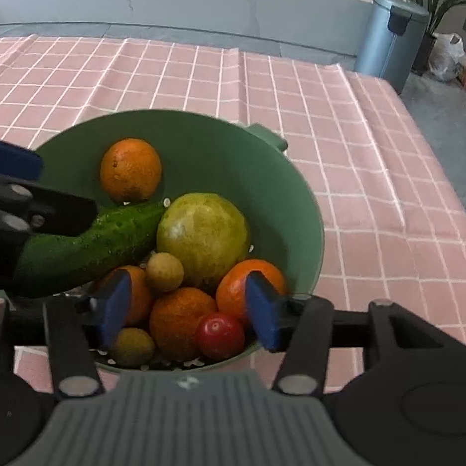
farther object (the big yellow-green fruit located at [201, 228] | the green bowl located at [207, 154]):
the green bowl
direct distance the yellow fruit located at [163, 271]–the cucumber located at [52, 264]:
6.5 cm
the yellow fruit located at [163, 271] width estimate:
2.2 cm
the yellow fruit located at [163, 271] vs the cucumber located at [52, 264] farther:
the yellow fruit
